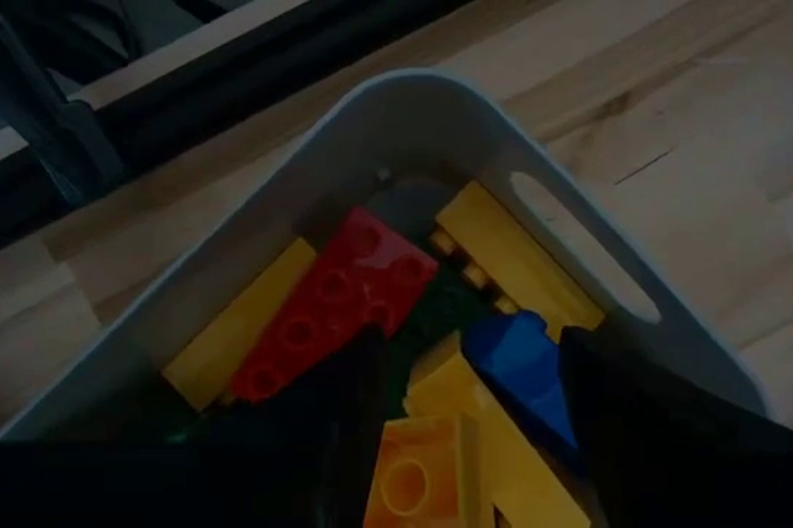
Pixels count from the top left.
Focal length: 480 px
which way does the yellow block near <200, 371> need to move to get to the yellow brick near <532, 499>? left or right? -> right
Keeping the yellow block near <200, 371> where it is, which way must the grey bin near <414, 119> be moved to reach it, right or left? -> left
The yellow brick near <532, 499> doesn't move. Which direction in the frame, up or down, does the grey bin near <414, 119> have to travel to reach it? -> down
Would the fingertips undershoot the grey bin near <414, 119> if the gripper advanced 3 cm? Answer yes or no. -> yes
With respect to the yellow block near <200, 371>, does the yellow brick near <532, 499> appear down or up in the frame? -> down
